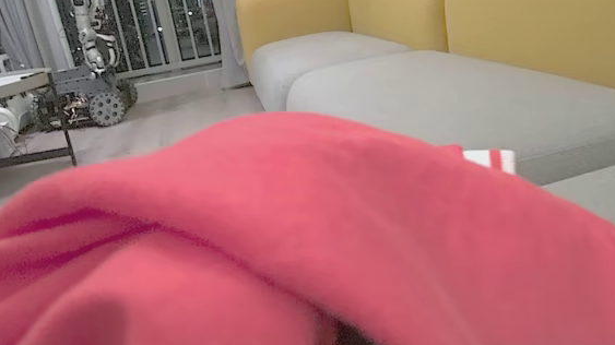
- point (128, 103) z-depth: 345.3 cm.
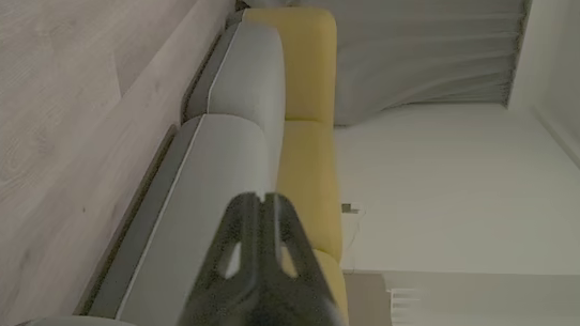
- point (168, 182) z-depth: 149.2 cm.
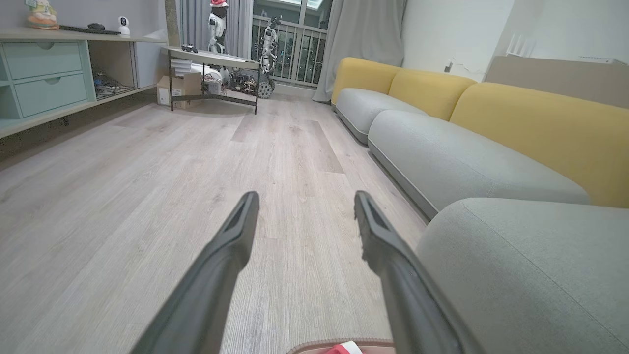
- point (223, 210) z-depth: 93.3 cm.
